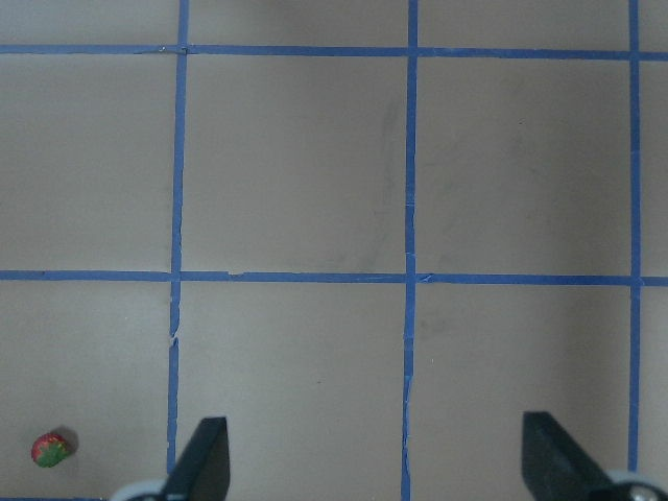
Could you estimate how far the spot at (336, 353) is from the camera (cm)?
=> 50.1 centimeters.
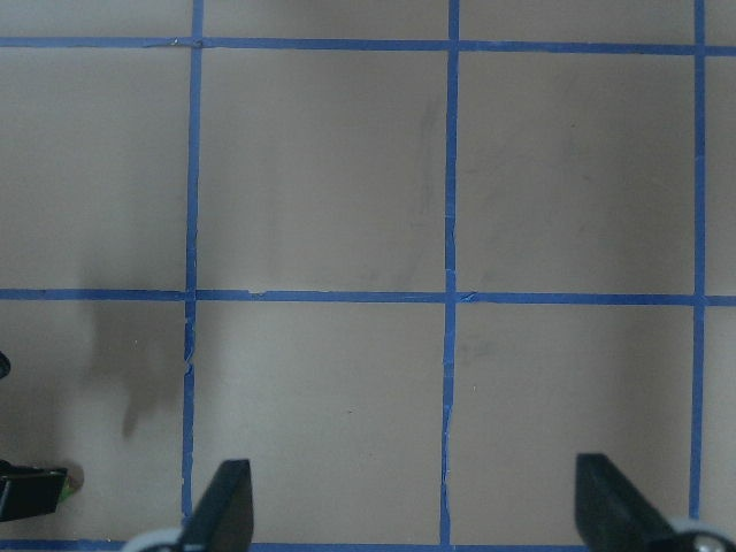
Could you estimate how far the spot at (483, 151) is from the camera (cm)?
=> 50.4 centimeters.
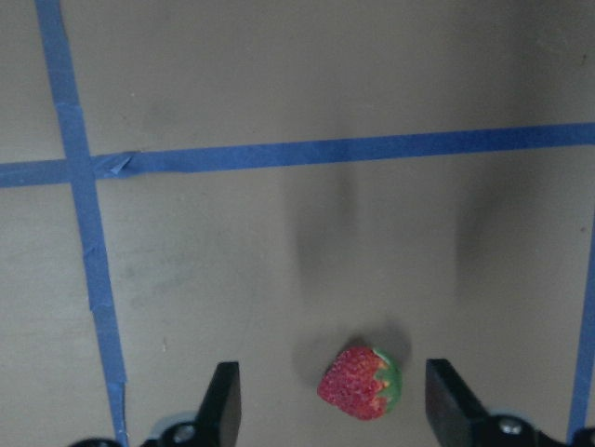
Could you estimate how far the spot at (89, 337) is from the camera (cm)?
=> 19.9 centimeters.
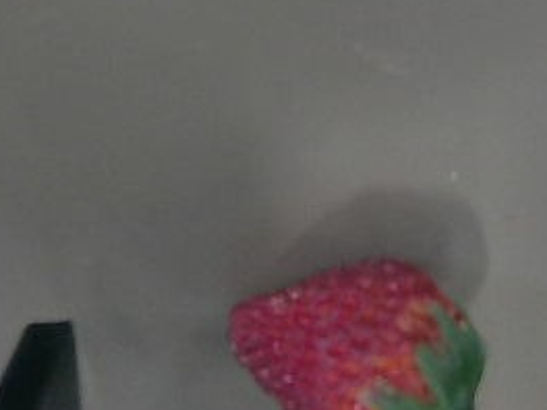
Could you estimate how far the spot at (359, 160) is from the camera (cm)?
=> 14.8 centimeters.
